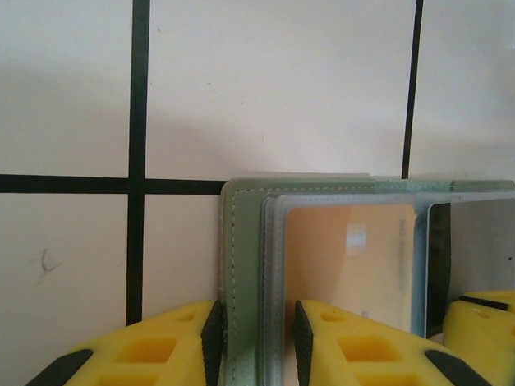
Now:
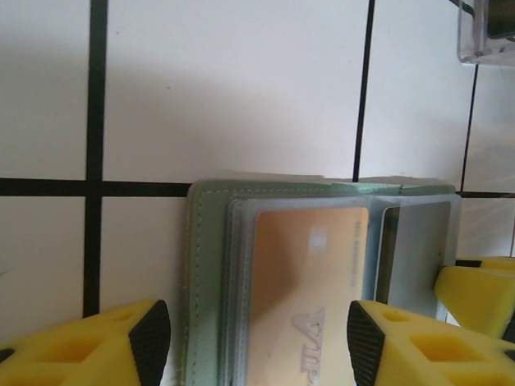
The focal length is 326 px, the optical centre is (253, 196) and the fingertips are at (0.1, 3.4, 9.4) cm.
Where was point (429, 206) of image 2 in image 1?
[487, 203]
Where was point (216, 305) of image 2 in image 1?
[254, 306]
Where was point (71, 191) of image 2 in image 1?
[115, 189]
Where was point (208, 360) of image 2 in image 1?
[247, 365]
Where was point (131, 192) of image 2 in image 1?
[171, 190]
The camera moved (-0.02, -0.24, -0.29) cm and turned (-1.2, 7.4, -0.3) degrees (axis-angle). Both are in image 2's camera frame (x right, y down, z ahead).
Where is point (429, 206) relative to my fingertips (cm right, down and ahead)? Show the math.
In image 1: (487, 203)
Lens distortion: small
Corrected for the turn = (487, 203) rotated by (1.2, -7.4, 0.3) degrees = (428, 197)
Shift in y = 197 - 206 = -9 px, too small to triangulate
Depth by eye: about 15.2 cm
Right of the camera = (x - centre x) * depth / focal length = (429 - 253) * 15.2 / 326 = 8.2 cm
Down from the camera = (y - centre y) * depth / focal length = (206 - 196) * 15.2 / 326 = 0.5 cm
Offset = (right, down, depth) - fingertips = (8.2, 0.5, 15.2) - (0.1, 3.4, 9.4) = (8.1, -2.9, 5.8) cm
Between the fingers? no
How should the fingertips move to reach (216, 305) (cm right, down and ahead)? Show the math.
In image 1: (254, 306)
Lens distortion: small
Corrected for the turn = (254, 306) rotated by (1.2, -7.4, 0.3) degrees = (211, 299)
Shift in y = 299 - 305 = -6 px, too small to triangulate
Depth by eye: about 9.6 cm
Right of the camera = (x - centre x) * depth / focal length = (216 - 253) * 9.6 / 326 = -1.1 cm
Down from the camera = (y - centre y) * depth / focal length = (305 - 196) * 9.6 / 326 = 3.2 cm
Offset = (right, down, depth) - fingertips = (-1.1, 3.2, 9.6) - (0.1, 3.4, 9.4) = (-1.2, -0.2, 0.2) cm
Between the fingers? yes
